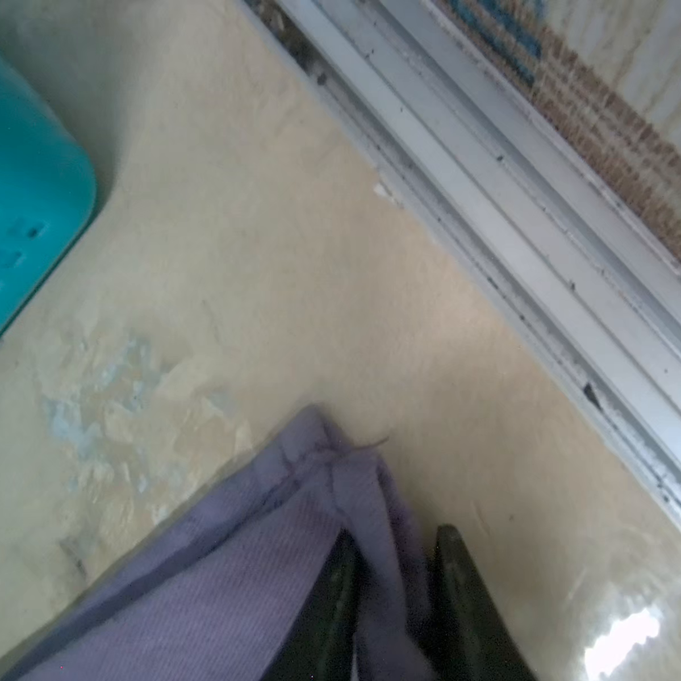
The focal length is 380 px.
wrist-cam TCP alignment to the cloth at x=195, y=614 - Left 52 millimeters, down 15 millimeters.
